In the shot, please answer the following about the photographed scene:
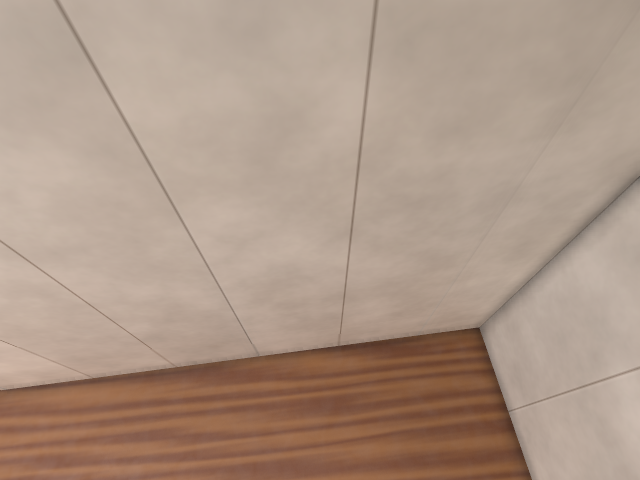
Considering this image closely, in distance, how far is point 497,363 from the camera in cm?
114.9

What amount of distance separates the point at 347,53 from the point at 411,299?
2.276 feet

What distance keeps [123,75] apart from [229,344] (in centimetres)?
83.7

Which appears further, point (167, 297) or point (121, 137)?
point (167, 297)

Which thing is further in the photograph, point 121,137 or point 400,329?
point 400,329

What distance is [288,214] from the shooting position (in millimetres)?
577

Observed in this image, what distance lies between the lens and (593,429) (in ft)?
2.55

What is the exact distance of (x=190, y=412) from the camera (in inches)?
44.31

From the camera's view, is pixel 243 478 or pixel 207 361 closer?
pixel 243 478

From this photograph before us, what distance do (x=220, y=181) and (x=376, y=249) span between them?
0.32 meters

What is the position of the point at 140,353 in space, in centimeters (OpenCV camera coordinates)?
(-47.6, 30.1, 103.7)

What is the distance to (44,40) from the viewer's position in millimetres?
321

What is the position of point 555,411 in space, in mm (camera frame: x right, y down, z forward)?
(539, 393, 896)

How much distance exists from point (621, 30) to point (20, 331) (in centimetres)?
109.1

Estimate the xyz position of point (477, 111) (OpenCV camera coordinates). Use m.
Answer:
(0.181, -0.148, 0.450)

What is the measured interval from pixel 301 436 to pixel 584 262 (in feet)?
2.71

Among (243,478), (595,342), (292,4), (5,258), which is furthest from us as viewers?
(243,478)

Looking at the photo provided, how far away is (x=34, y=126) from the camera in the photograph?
391 millimetres

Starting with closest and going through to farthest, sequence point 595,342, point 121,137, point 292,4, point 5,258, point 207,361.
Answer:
point 292,4 → point 121,137 → point 5,258 → point 595,342 → point 207,361

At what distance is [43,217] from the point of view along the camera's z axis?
0.51 metres

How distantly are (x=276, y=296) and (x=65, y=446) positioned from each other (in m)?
0.80

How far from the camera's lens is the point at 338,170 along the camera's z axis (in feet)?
1.66

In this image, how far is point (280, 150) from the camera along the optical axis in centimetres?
46.3
